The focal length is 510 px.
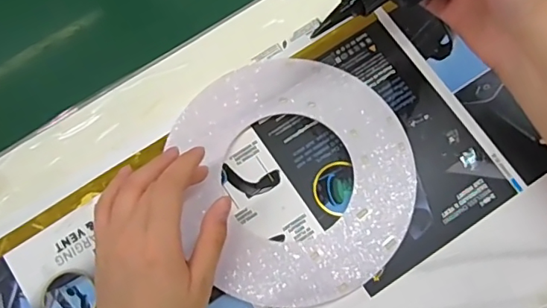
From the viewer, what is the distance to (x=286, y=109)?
416 millimetres

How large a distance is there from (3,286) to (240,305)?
0.183m

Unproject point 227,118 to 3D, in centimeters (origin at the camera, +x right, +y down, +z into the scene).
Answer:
(-3.7, -2.9, 41.6)

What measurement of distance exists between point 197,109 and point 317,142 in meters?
0.101

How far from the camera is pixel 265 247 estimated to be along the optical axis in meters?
0.385

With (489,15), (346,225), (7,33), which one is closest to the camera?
(489,15)

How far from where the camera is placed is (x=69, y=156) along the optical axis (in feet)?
1.366

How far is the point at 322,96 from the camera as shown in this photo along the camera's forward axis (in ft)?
1.366

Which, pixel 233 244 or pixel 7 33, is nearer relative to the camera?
pixel 233 244

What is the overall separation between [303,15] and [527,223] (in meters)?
0.251

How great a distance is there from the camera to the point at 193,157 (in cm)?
33.9

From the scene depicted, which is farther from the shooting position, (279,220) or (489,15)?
(279,220)

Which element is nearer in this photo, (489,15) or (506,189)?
(489,15)

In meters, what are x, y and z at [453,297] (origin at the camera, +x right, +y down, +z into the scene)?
(0.137, 0.109, 0.383)

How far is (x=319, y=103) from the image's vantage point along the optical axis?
41.5 centimetres

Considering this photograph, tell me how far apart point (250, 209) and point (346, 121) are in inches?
4.09

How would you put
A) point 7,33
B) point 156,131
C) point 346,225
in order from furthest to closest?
point 7,33, point 156,131, point 346,225

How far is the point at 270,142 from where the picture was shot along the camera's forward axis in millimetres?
418

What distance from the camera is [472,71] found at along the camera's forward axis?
0.427 meters

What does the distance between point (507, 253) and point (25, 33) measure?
0.546 m

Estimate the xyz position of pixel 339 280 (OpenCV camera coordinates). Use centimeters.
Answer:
(5.0, 9.5, 38.2)

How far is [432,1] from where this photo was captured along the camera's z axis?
16.47 inches

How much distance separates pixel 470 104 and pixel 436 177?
70mm
